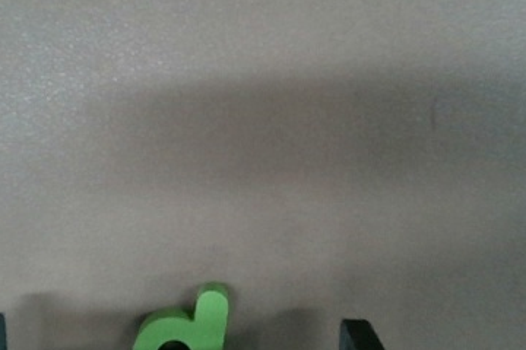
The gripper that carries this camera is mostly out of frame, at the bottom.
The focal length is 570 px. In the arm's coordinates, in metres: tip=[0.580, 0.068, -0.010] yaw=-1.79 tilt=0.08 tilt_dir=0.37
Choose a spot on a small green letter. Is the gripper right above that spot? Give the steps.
Small green letter: pixel (177, 347)
Going straight down, the gripper lands at: (173, 345)
Offset right in the image ≈ 0.001 m
Offset up in the image ≈ 0.000 m
Image right, in the arm's axes = (cos(yaw), sin(yaw)) = (cos(-1.79), sin(-1.79)) = (-0.217, -0.976)
Image up, in the arm's axes = (-sin(yaw), cos(yaw)) = (0.976, -0.217)
Move = offset right × image right + offset up × image up = 0.001 × (-0.217, -0.976) + 0.000 × (0.976, -0.217) = (0.000, -0.001) m
Goal = tip + move = (0.580, 0.068) + (0.000, -0.001) = (0.580, 0.067) m
Distance to move = √(0.000² + (-0.001)²) = 0.001 m
Lined up (within 0.02 m)? 0.001 < 0.02, so yes
